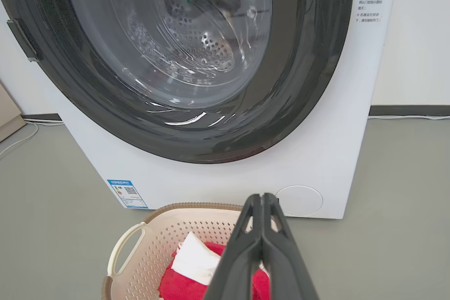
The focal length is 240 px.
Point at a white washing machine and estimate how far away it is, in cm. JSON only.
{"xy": [213, 105], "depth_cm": 42.4}
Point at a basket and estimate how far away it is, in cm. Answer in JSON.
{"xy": [130, 293], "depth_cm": 42.6}
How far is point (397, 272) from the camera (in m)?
0.516
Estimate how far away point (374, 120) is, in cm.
96.8
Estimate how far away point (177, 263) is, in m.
0.437
